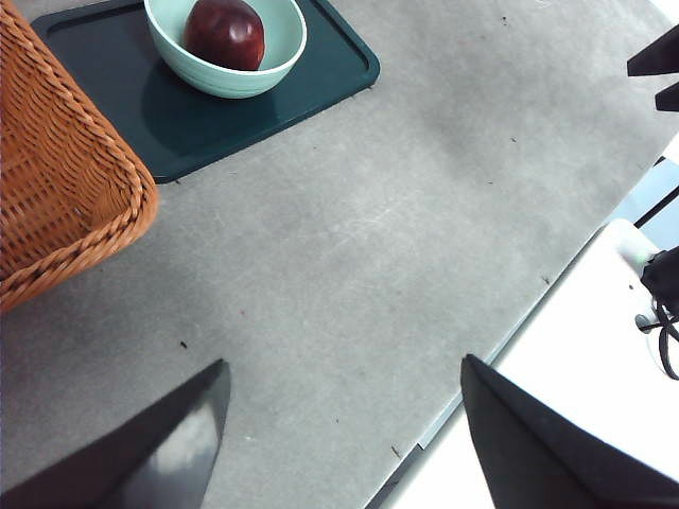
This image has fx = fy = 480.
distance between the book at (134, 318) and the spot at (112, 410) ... not found
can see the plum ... true
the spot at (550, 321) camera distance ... 0.428 meters
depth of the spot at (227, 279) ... 0.338 meters
